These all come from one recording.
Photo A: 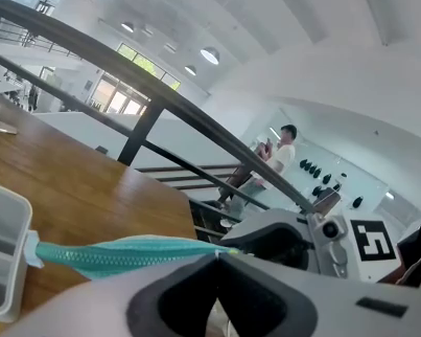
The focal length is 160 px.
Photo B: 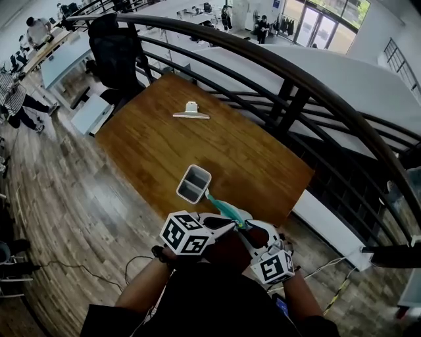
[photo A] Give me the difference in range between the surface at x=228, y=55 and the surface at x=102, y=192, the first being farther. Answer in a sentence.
The surface at x=228, y=55 is 4341 mm farther back.
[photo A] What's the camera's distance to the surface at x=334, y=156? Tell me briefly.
Somewhere near 3062 mm.
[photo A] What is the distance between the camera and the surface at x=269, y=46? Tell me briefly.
Looks like 3377 mm.
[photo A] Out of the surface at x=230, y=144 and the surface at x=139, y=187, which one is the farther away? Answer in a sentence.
That's the surface at x=230, y=144.
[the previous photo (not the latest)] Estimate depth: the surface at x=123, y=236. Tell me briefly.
Estimated at 278 mm.
